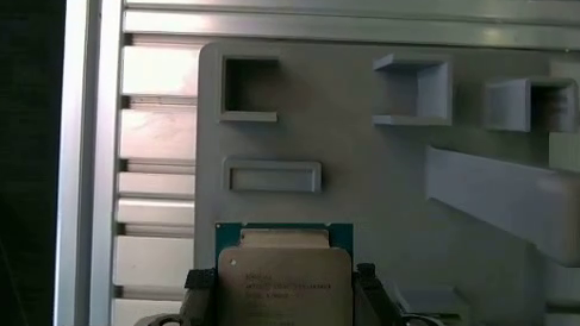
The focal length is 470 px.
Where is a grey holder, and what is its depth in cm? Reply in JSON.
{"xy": [417, 79], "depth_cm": 29.0}
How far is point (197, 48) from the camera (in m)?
0.301
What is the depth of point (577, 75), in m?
0.298
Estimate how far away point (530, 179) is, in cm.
17.4
